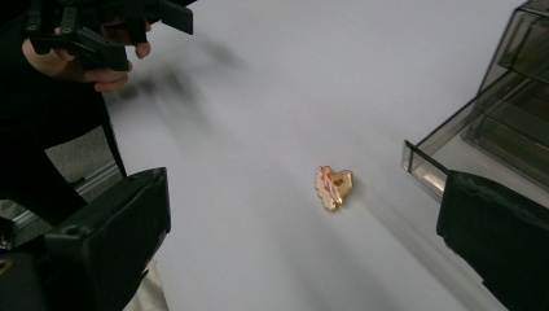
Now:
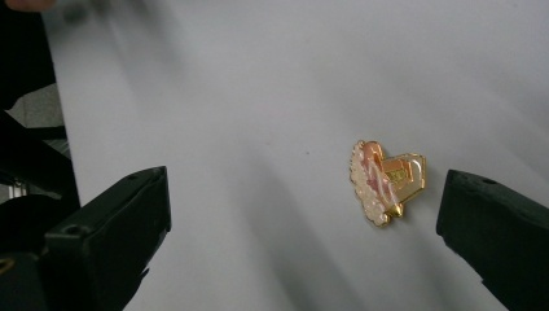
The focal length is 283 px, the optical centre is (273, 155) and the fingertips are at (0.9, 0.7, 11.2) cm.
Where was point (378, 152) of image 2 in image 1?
[329, 171]
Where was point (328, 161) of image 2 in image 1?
[302, 179]
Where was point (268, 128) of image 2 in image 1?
[266, 163]
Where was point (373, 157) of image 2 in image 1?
[327, 174]
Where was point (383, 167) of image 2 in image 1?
[332, 179]
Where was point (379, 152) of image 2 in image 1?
[329, 171]
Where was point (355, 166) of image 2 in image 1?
[317, 180]
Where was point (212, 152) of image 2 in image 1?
[231, 178]
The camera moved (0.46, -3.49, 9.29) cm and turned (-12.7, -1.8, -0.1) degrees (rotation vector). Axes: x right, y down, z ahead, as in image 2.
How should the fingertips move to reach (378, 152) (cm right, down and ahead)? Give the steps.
Match in image 1: (329, 171)
Lens distortion: small
Corrected for the turn = (329, 171) rotated by (12.7, 1.8, 0.1) degrees = (339, 108)
Disparity in y = 108 - 152 = -44 px
Pixels from centre = 108 - 155 = -47 px
Depth = (focal length * move down - pixels from centre * move ahead) / disparity = (283 * (-3.49) - (-47) * 9.29) / (-44) = (-987.67 - (-436.63)) / (-44) = -551.04 / (-44) = 12.5 cm
Right of the camera = (x - centre x) * depth / focal length = (378 - 273) * 12.5 / 283 = 4.6 cm
Down from the camera = (y - centre y) * depth / focal length = (152 - 155) * 12.5 / 283 = -0.1 cm
Offset = (right, down, depth) - fingertips = (4.6, -0.1, 12.5) - (0.9, 0.7, 11.2) = (3.7, -0.8, 1.3) cm
Is that point where the fingertips would close? maybe
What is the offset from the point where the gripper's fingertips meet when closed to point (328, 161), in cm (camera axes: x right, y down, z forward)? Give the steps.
Match in image 1: (302, 179)
Lens distortion: small
Corrected for the turn = (302, 179) rotated by (12.7, 1.8, 0.1) degrees = (311, 116)
Disparity in y = 116 - 161 = -45 px
Pixels from centre = 116 - 155 = -39 px
Depth = (focal length * move down - pixels from centre * move ahead) / disparity = (283 * (-3.49) - (-39) * 9.29) / (-45) = (-987.67 - (-362.31)) / (-45) = -625.36 / (-45) = 13.9 cm
Right of the camera = (x - centre x) * depth / focal length = (328 - 273) * 13.9 / 283 = 2.7 cm
Down from the camera = (y - centre y) * depth / focal length = (161 - 155) * 13.9 / 283 = 0.3 cm
Offset = (right, down, depth) - fingertips = (2.7, 0.3, 13.9) - (0.9, 0.7, 11.2) = (1.8, -0.4, 2.7) cm
Is that point where the fingertips would close? no
